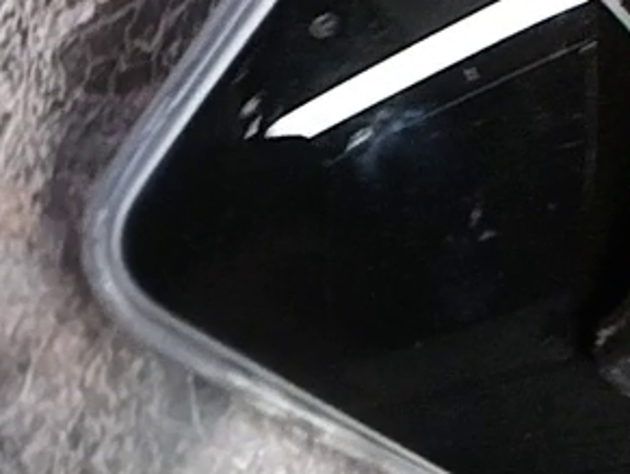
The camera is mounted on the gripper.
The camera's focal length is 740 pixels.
Operator: Not the pixel distance, the real one: how far is the point at (x=250, y=152) from the point at (x=202, y=89)? No need to be exact.
Robot: approx 9 mm
Operator: Would the point at (x=128, y=27) be more than 250 mm from the camera in this shot? (Y/N)
Robot: N
Operator: What's the camera's distance to the point at (x=291, y=224)? No need to be exact.
Robot: The depth is 91 mm.
Operator: Distance of the point at (x=213, y=420) from the lens? No need to be exact.
Robot: Somewhere near 107 mm.
Operator: How far away does the point at (x=451, y=74) sit from the point where this was shot? No need to be exact.
Robot: Its depth is about 92 mm.
